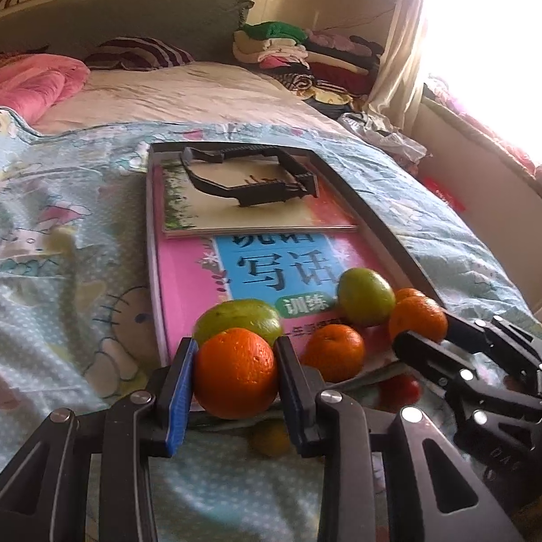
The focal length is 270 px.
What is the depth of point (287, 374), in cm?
9.4
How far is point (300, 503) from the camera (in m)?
0.112
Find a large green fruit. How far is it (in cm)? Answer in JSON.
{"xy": [253, 315], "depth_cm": 15.0}
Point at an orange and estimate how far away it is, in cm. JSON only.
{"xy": [235, 381], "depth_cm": 9.8}
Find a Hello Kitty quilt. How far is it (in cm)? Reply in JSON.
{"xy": [17, 301], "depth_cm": 15.7}
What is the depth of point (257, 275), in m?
0.219
